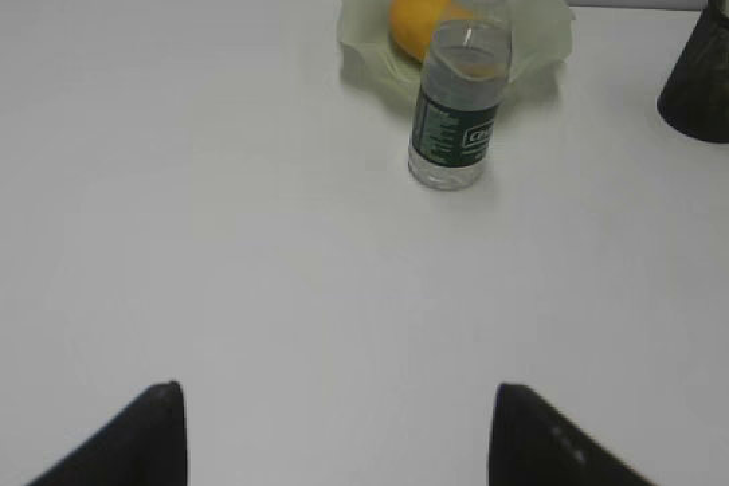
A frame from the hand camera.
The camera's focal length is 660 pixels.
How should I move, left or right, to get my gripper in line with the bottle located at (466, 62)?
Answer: right
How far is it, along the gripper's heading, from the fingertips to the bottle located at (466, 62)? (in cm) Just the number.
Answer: 35.0
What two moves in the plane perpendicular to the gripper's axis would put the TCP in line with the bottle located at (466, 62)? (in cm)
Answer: right by 9.0 / up by 3.5
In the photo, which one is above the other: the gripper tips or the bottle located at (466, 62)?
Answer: the bottle located at (466, 62)
